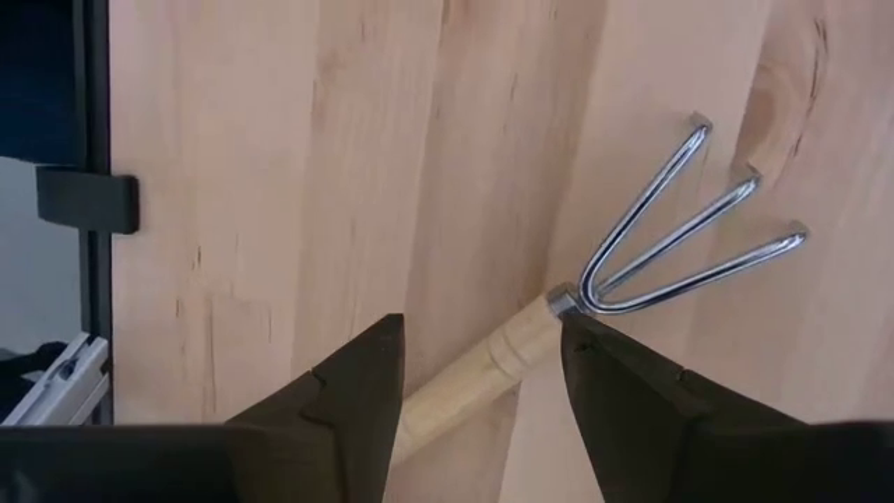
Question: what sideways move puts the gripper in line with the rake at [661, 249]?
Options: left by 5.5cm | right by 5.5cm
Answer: right by 5.5cm

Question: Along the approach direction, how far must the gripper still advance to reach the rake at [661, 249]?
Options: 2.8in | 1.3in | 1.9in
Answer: 1.3in

